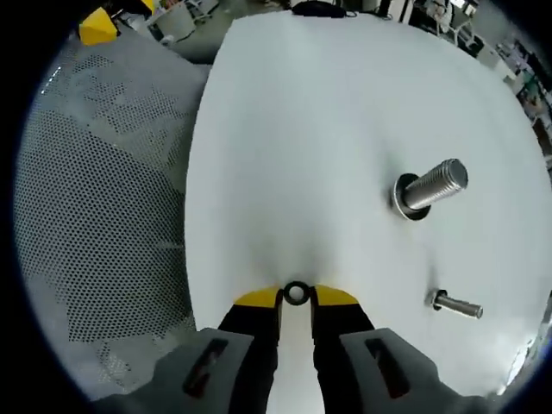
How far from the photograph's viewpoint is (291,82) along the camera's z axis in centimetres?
16.3

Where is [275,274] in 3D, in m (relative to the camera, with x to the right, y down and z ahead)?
(-0.010, 0.048, 0.126)

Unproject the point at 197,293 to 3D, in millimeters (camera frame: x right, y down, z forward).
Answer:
(-76, 71, 126)

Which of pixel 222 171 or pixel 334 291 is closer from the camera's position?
pixel 334 291

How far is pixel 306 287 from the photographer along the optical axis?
121mm

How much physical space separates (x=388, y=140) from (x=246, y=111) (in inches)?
5.41

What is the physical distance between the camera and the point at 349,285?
0.396 feet

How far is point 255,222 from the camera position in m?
0.135

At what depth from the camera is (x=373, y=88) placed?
0.156 metres

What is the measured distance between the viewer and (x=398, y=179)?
116 millimetres

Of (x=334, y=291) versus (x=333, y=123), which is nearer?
(x=334, y=291)

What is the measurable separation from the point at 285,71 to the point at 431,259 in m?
0.244

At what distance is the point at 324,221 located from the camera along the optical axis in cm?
13.2

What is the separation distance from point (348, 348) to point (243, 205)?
118mm

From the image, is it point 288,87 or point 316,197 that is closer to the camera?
point 316,197

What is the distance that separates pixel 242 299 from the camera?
8.7 centimetres

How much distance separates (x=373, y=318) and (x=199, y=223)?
16.0 centimetres

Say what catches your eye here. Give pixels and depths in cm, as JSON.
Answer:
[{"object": "threaded stud", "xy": [429, 187], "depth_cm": 8.5}, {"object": "white counter", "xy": [302, 129], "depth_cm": 14.9}, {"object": "washer", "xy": [295, 293], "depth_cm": 12.2}]
